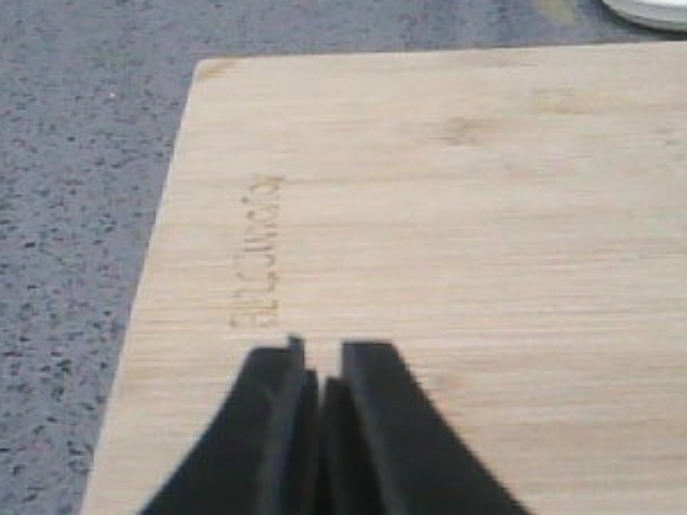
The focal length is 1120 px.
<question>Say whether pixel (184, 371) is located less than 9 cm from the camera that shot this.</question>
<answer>No</answer>
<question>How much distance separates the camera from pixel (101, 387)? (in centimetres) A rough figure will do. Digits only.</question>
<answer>24</answer>
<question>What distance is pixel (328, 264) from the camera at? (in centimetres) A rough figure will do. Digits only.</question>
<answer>25</answer>
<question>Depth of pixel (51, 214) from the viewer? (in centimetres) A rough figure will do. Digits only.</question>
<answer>31</answer>
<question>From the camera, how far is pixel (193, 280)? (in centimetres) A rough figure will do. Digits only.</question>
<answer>25</answer>
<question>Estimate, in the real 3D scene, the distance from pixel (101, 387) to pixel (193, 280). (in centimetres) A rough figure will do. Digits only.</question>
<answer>3</answer>
